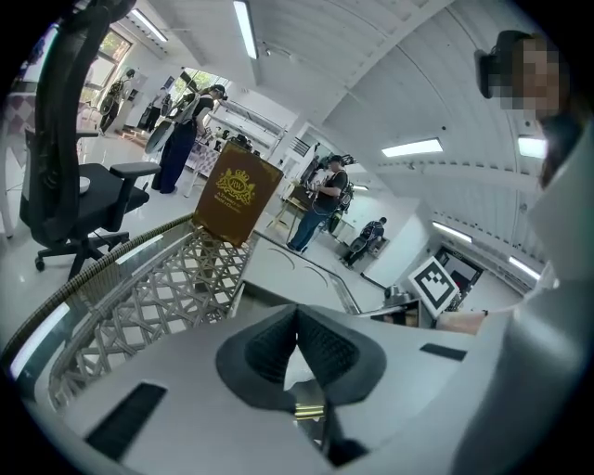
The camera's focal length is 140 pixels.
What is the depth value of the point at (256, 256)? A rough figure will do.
0.3 m
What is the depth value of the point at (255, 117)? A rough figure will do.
2.4 m
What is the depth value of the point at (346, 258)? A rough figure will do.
3.7 m
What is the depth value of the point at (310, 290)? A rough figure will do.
0.3 m
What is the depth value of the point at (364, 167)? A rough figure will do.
3.4 m
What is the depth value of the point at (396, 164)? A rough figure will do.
2.7 m
